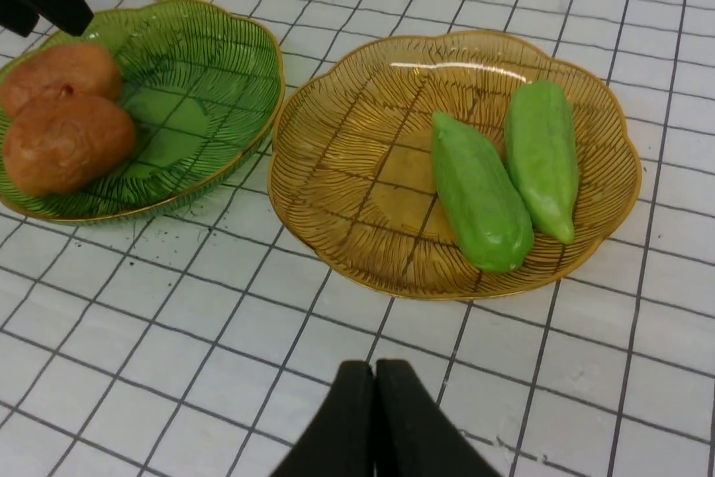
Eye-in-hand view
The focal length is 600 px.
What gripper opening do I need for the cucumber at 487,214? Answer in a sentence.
The span of the cucumber at 487,214 from edge to edge is 4.6 centimeters.
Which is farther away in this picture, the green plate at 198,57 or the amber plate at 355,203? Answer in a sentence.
Depth comparison of the green plate at 198,57 and the amber plate at 355,203: the farther is the green plate.
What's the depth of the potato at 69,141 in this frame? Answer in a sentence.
Relative to the camera, the potato at 69,141 sits at a depth of 42.3 centimeters.
